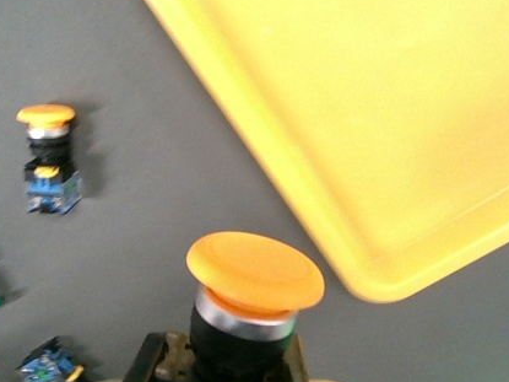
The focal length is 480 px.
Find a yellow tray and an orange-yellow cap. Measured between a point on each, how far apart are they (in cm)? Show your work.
Yellow tray: at (418, 63), depth ≈ 34.3 cm
Orange-yellow cap: at (247, 270), depth ≈ 13.8 cm
Difference in the image plane ≈ 17.4 cm
Depth difference = 34.3 − 13.8 = 20.5 cm
Distance = √(difference in the image plane² + depth difference²) = √(17.4² + 20.5²) = 26.9 cm
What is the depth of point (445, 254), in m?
0.37
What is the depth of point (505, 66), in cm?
34.2
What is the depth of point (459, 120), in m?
0.36
